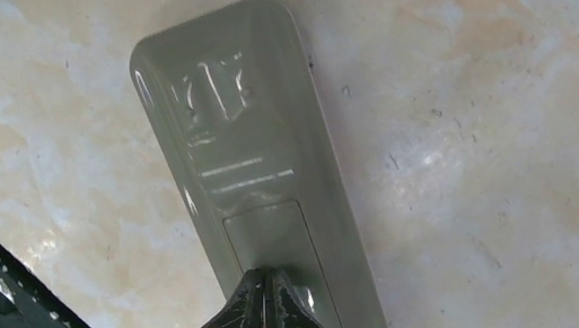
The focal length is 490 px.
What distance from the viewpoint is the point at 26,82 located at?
0.528 ft

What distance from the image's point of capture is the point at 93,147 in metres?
0.17

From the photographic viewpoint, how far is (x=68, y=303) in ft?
0.60

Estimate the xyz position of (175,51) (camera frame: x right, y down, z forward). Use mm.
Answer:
(-31, -31, 137)

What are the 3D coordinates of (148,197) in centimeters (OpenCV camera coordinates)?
(-4.9, 1.2, 16.9)

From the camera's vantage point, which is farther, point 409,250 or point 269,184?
point 409,250

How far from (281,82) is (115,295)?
0.11m

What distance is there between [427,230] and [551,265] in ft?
0.14

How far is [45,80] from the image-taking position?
0.526ft

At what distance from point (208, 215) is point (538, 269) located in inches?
4.45

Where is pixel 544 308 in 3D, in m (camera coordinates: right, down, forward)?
(0.090, 0.051, 0.168)

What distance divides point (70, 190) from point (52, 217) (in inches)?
0.55

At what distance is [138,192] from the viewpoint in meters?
0.17

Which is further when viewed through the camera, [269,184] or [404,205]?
[404,205]

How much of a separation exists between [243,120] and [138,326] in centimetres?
9.9

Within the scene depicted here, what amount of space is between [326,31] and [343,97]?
0.02 metres

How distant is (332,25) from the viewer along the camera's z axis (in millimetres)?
149

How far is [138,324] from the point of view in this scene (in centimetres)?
18.4

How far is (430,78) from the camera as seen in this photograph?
15.1 centimetres

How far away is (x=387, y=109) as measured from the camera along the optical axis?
154mm
